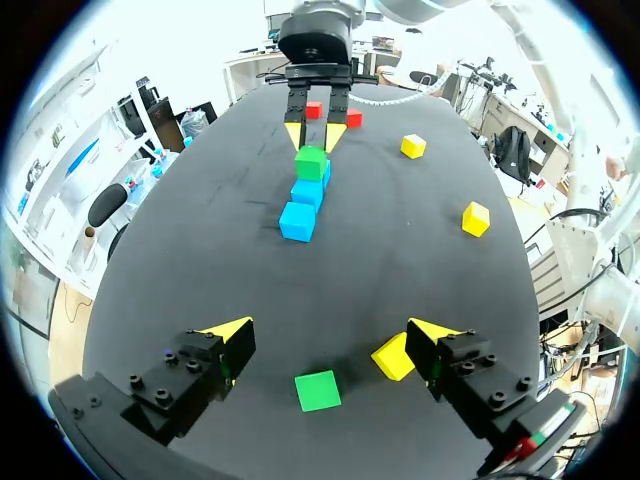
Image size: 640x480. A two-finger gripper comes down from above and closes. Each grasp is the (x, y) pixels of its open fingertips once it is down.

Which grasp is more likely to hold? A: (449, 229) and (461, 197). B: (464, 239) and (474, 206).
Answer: B

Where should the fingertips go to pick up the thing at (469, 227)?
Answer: [[457, 215], [486, 230]]

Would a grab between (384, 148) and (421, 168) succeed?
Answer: No

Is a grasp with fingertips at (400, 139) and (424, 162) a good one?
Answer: Yes

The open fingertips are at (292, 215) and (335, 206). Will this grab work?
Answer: No

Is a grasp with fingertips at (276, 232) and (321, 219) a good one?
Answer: Yes

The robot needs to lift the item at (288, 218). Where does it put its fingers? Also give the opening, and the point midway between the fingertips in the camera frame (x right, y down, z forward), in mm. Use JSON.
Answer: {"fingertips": [[277, 223], [322, 230]], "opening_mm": 54, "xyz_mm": [-34, -20, 236]}

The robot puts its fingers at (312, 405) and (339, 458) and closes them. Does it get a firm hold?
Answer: No

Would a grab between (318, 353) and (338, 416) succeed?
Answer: Yes

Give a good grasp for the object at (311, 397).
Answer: [[289, 392], [348, 381]]

